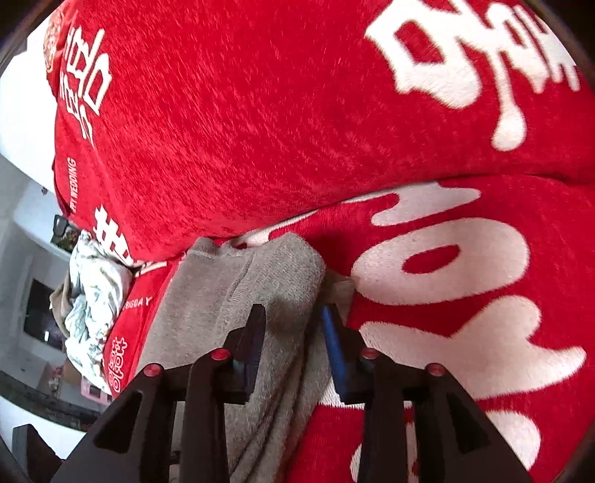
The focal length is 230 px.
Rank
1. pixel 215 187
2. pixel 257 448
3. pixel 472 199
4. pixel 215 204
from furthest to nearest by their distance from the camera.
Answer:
1. pixel 215 204
2. pixel 215 187
3. pixel 472 199
4. pixel 257 448

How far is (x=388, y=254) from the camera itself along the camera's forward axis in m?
0.17

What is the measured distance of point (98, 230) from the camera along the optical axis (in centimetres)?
57.8

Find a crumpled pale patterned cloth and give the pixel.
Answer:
(93,297)

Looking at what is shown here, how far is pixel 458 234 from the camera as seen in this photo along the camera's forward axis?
0.14 m

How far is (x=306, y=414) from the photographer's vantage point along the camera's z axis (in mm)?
127

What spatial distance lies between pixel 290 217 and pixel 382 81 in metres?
0.19

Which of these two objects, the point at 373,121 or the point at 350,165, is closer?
the point at 373,121

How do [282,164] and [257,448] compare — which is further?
[282,164]

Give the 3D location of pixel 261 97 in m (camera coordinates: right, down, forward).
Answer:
(-0.020, -0.104, 0.125)

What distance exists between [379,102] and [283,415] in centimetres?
20.0

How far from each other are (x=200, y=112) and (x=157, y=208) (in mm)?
175

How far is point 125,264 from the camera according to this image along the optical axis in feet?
2.12

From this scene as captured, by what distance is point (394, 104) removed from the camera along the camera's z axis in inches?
4.06

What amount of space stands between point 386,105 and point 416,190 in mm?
103

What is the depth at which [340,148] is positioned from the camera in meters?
0.14

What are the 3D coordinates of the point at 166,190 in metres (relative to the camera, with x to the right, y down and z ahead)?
(-0.148, -0.075, 0.233)

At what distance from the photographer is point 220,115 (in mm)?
143

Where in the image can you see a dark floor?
(38, 310)

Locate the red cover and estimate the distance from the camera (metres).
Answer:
[260,112], 0.133 metres

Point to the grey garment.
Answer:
(238, 290)
